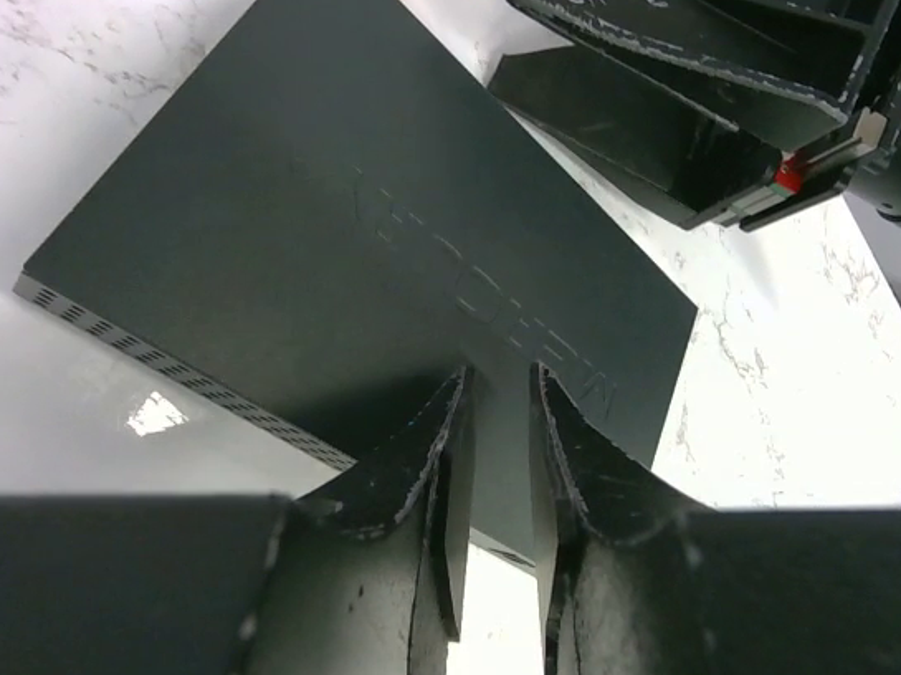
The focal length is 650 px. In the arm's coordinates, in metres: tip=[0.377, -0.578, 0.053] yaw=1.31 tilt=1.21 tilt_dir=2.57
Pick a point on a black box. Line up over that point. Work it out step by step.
Black box: at (333, 229)
Spot straight below the gripper: (419, 389)
Error right in the picture ≈ -0.039 m
Error up in the picture ≈ 0.030 m
Picture right, in the arm's axes = (cos(yaw), sin(yaw)) = (cos(1.31), sin(1.31)) = (0.258, 0.966)
Picture up, in the arm's axes = (-sin(yaw), cos(yaw)) = (-0.966, 0.258)
Move = error right × picture right + error up × picture up = -0.039 × (0.258, 0.966) + 0.030 × (-0.966, 0.258) = (-0.039, -0.030) m
New position = tip + move = (0.377, -0.578) + (-0.039, -0.030) = (0.338, -0.608) m
Distance to move = √((-0.039)² + (-0.030)²) = 0.049 m
Already lined up (within 0.02 m)? 0.049 ≥ 0.02, so no
